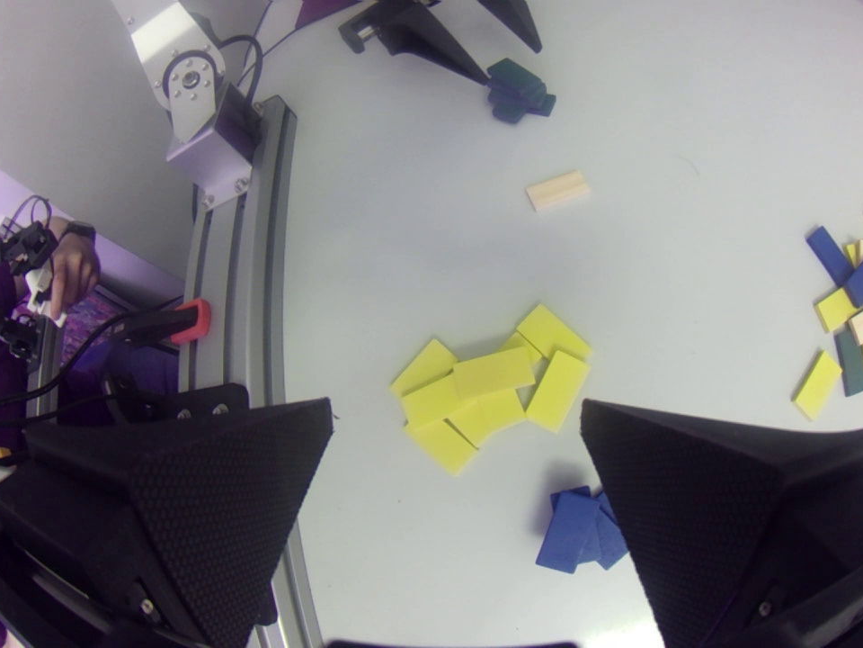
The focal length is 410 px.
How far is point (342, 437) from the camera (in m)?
0.25
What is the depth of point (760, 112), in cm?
24.9
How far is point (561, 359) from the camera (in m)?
0.22
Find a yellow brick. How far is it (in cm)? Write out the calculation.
Pixel: (543, 329)
Edges: (527, 316), (574, 357)
Span in pixels = sqrt((574 - 527)^2 + (357 - 316)^2) = 62 px
True span: about 3.7 cm
Distance = focal length * true span / span in pixels = 410 * 3.7 / 62 = 24.5 cm
